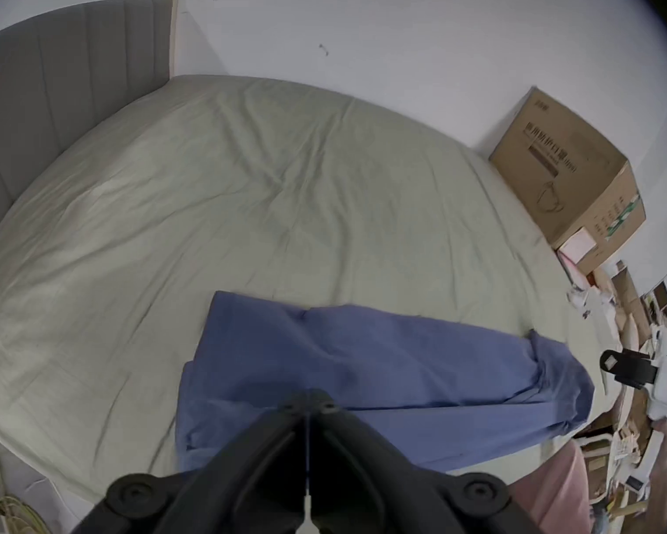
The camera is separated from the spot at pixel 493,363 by 27.9 centimeters.
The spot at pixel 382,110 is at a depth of 84.1 centimeters.
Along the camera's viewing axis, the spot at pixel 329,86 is 83.7 centimeters out.
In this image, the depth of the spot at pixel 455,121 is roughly 95.3 centimeters.
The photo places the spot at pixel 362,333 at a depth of 24.7 centimeters.
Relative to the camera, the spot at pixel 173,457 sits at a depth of 12.4 centimeters.
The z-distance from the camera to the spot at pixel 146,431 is 12.8 centimeters.
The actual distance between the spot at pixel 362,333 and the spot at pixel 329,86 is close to 98.6 centimeters.
